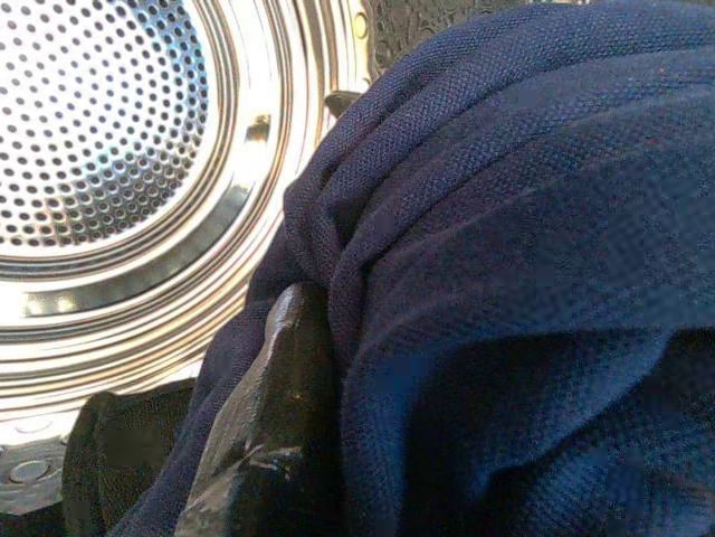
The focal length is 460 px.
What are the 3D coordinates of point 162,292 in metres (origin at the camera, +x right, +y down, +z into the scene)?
(-0.206, 0.026, 0.474)

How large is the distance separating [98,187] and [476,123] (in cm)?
47.5

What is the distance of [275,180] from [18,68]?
243 millimetres

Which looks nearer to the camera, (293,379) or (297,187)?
(293,379)

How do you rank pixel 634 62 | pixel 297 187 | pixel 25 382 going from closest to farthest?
1. pixel 634 62
2. pixel 297 187
3. pixel 25 382

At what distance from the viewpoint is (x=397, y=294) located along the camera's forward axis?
6.0cm

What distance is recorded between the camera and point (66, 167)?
0.431m

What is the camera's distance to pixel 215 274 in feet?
1.632

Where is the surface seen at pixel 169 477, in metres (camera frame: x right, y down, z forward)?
(-0.037, 0.041, 0.089)

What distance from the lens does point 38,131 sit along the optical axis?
16.10 inches

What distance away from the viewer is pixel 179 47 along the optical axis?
1.424 feet

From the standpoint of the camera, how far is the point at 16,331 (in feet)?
1.347

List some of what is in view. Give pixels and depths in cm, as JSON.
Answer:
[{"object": "steel drum", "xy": [112, 134], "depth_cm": 44.0}]

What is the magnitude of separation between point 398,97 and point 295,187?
0.091 feet

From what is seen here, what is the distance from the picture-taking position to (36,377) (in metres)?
0.410

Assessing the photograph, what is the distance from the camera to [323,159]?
0.089m

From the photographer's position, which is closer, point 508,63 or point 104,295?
point 508,63

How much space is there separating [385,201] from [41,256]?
476 mm
